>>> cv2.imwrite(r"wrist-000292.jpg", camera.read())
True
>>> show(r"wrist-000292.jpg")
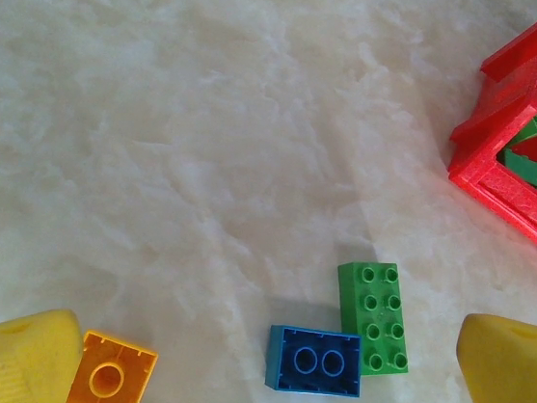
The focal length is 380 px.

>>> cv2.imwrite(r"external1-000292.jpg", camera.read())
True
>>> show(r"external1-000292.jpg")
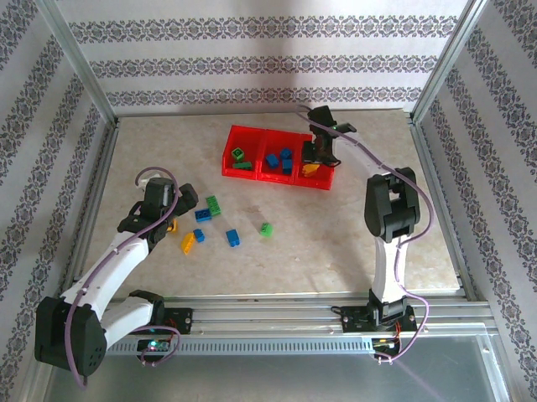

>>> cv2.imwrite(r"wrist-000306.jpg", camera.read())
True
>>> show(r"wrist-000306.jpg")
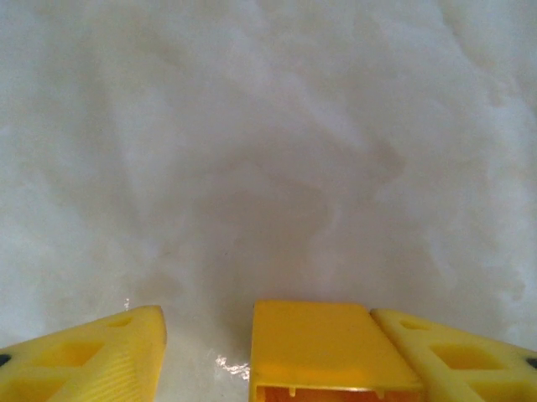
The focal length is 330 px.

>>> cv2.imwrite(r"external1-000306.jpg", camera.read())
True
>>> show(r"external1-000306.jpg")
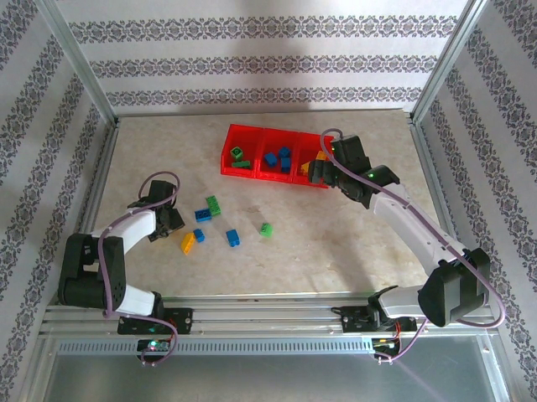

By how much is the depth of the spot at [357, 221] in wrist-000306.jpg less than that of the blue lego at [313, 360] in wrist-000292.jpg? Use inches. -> 4.2
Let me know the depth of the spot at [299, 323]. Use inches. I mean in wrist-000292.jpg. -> 9.0
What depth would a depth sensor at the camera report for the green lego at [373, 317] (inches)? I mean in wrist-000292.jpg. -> 8.7
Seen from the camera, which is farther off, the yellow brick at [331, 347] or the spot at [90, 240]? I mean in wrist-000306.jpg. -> spot at [90, 240]
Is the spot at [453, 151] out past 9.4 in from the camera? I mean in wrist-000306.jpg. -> nope
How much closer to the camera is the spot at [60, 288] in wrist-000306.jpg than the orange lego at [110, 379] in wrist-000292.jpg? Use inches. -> 2.3
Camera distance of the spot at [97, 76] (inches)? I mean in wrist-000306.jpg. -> 3.8
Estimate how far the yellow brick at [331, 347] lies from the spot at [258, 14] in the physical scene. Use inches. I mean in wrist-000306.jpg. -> 3.6
